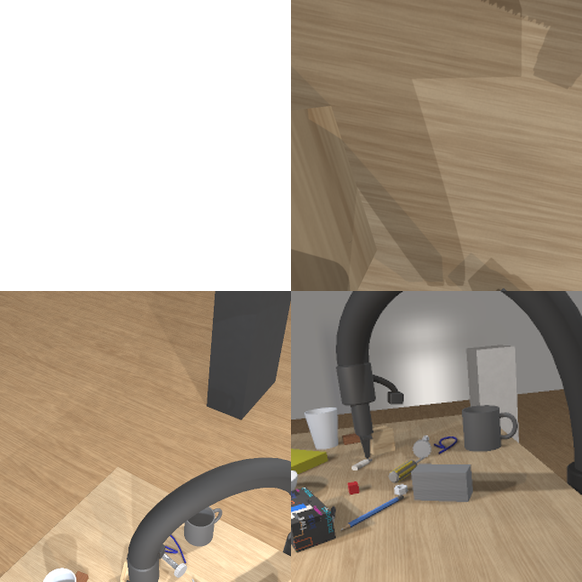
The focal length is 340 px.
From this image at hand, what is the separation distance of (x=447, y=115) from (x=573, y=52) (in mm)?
44

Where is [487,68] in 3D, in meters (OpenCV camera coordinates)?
(0.016, -0.024, 0.108)

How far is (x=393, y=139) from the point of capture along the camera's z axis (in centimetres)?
11.3

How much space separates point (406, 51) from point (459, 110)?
0.082 feet

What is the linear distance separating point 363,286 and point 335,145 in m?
0.052

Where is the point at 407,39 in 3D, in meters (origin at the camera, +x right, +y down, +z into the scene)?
(-0.009, -0.033, 0.108)

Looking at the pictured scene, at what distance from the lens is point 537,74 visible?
0.108 m

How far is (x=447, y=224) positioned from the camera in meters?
0.117

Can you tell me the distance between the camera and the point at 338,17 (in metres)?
0.108

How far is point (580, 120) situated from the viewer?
0.109 meters

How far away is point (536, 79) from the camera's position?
0.354 feet

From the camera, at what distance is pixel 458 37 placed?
107mm

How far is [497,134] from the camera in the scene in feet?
0.365

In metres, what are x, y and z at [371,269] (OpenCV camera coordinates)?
(-0.022, 0.043, 0.121)

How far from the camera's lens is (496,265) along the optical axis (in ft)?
0.389
